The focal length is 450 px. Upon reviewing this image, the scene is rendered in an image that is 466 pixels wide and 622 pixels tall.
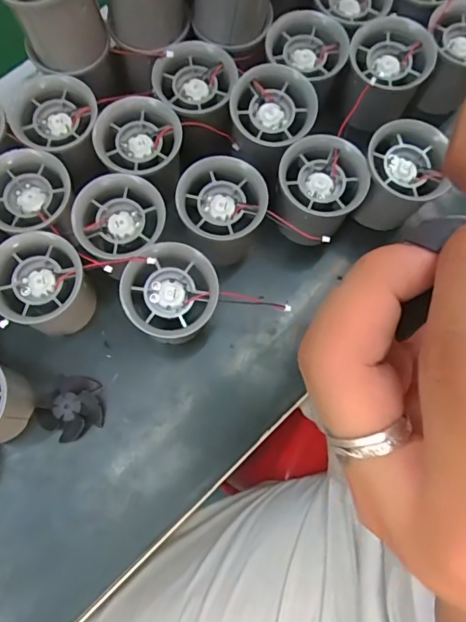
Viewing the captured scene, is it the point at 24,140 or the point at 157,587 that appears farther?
the point at 157,587

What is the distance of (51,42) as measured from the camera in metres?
0.282

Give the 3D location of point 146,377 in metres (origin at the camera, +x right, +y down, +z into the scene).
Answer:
(-0.058, 0.045, 0.300)

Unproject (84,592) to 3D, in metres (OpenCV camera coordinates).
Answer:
(-0.089, 0.169, 0.266)

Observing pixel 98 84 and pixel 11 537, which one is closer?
pixel 11 537

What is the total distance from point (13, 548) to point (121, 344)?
0.140 m

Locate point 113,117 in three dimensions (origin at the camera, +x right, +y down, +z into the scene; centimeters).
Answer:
(-7.9, -12.6, 29.6)

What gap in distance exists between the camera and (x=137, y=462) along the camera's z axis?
29.1 centimetres

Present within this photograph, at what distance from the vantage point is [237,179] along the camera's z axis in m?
0.296

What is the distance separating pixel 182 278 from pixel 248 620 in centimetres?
30.8

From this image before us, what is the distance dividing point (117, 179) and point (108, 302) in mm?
82

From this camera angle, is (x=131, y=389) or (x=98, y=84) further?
(x=98, y=84)

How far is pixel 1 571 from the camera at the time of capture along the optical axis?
0.871 feet

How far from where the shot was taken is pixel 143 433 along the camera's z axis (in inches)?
11.58

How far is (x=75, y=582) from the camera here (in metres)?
0.267

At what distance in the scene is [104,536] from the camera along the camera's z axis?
27.7cm

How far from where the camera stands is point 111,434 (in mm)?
291

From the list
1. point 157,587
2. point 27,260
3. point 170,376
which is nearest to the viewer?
point 27,260

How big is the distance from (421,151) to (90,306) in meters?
0.242

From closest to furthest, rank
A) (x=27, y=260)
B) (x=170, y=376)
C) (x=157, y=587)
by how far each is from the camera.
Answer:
(x=27, y=260), (x=170, y=376), (x=157, y=587)

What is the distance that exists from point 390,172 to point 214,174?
0.114 metres

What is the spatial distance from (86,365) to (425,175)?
0.836ft

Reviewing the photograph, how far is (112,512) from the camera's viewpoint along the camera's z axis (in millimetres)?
282
